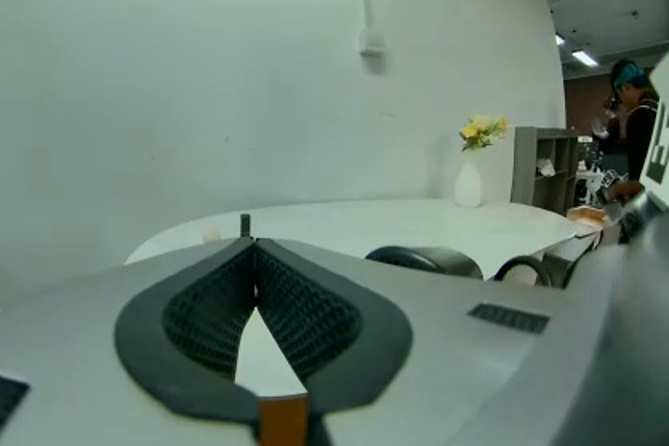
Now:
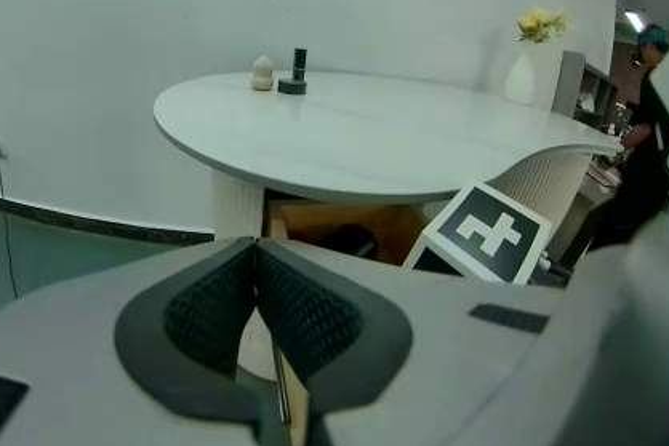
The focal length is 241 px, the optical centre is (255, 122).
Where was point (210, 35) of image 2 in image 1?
[172, 173]
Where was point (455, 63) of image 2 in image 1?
[404, 174]
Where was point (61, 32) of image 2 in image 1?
[36, 155]
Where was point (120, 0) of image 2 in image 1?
[91, 135]
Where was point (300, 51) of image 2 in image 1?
[243, 216]
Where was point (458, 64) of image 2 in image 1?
[407, 175]
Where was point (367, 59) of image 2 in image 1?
[318, 187]
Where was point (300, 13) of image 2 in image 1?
[253, 151]
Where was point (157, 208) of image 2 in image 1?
hidden
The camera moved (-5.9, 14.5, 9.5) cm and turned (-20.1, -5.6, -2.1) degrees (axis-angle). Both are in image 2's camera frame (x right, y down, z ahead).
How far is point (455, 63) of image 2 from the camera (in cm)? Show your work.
Match in image 1: (404, 174)
Lens distortion: too large to triangulate
Estimated depth ≈ 69.4 cm
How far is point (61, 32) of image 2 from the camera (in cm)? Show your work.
Match in image 1: (36, 155)
Lens distortion: too large to triangulate
Estimated depth ≈ 67.9 cm
